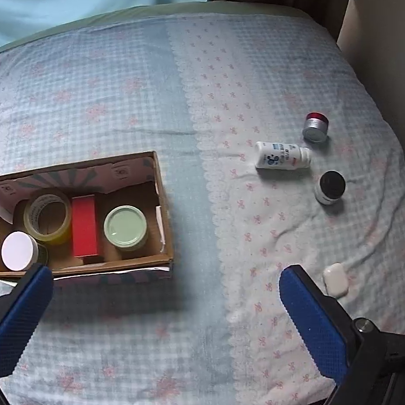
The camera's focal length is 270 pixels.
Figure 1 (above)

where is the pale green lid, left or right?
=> left
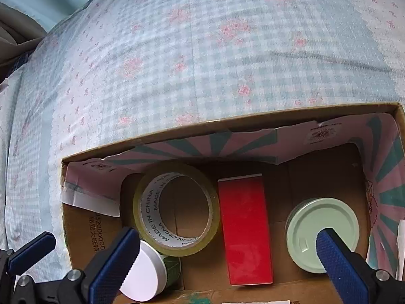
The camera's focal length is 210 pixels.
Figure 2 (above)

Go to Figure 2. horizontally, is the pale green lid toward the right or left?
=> right
